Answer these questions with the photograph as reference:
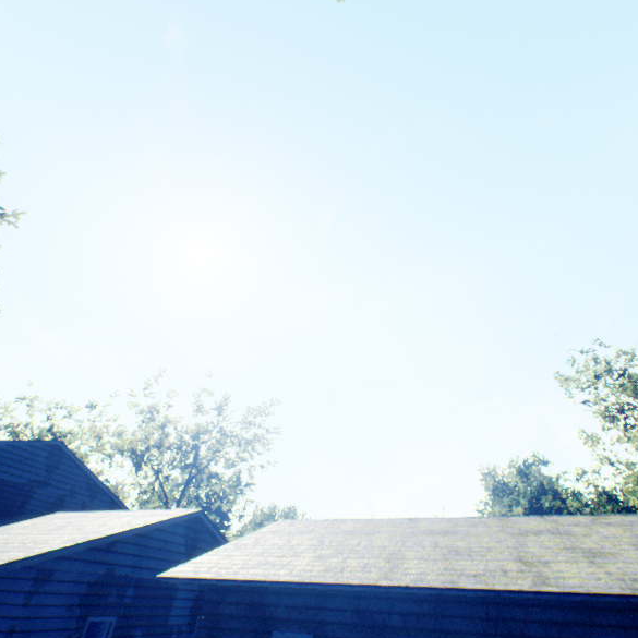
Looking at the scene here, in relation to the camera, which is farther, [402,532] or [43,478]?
[43,478]

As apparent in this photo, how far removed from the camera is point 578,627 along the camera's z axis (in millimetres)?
6632

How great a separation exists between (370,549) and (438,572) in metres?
2.55

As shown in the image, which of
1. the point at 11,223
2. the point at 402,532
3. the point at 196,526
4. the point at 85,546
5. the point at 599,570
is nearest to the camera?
the point at 599,570

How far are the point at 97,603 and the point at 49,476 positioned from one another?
11661mm

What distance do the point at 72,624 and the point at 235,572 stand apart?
4.82 metres

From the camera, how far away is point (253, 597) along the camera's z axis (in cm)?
893

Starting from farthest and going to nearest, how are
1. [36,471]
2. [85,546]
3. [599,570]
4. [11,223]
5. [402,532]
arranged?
[36,471] > [11,223] > [402,532] > [85,546] > [599,570]

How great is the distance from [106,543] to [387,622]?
8.31 meters

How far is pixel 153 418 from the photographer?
34.5 m

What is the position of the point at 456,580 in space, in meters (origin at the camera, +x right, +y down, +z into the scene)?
(2.76, 5.25, 6.91)

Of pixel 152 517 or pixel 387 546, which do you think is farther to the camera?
pixel 152 517

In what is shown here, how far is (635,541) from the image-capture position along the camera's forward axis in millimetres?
8379

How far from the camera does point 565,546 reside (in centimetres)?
840

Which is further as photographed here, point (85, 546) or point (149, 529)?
point (149, 529)

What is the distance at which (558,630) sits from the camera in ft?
22.0

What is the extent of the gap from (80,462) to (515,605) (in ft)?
70.3

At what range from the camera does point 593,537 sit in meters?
8.99

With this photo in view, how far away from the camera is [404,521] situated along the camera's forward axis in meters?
12.6

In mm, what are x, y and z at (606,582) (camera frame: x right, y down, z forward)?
(5274, 4838, 6243)

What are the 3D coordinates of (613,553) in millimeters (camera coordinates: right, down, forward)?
(6649, 5300, 7693)

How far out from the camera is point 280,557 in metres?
9.42

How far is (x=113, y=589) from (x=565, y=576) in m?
11.9
